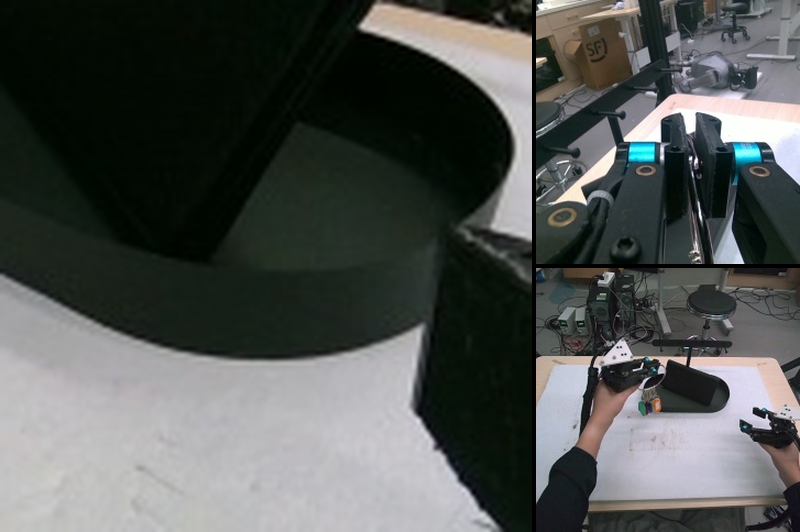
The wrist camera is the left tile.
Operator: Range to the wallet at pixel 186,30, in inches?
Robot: 10.8
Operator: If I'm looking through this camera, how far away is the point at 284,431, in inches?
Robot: 8.7
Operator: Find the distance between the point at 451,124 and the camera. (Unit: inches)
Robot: 12.9
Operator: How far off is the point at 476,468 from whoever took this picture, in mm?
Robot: 108
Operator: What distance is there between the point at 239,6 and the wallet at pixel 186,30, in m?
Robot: 0.022
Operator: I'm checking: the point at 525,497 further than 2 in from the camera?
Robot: yes
